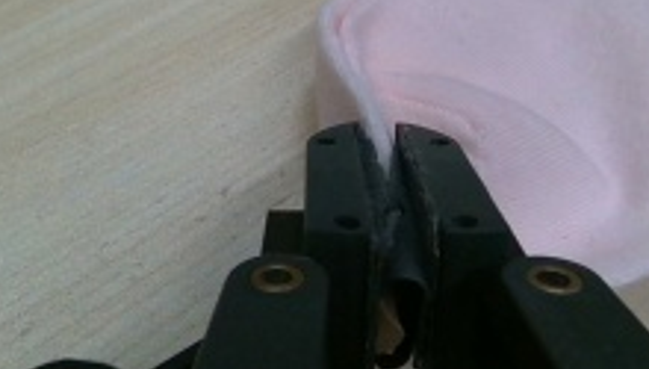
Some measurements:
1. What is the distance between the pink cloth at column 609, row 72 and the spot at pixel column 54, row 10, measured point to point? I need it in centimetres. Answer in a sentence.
The vector from the pink cloth at column 609, row 72 to the spot at pixel column 54, row 10 has a length of 11.2 centimetres.
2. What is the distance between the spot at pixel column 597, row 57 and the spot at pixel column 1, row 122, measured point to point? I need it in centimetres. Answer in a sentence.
The vector from the spot at pixel column 597, row 57 to the spot at pixel column 1, row 122 has a length of 11.5 centimetres.
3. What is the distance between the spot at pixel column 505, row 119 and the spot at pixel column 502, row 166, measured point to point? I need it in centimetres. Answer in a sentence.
The vector from the spot at pixel column 505, row 119 to the spot at pixel column 502, row 166 has a length of 1.1 centimetres.
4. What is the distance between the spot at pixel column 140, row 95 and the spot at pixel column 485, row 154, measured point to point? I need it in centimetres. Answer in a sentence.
The vector from the spot at pixel column 140, row 95 to the spot at pixel column 485, row 154 has a length of 6.5 centimetres.
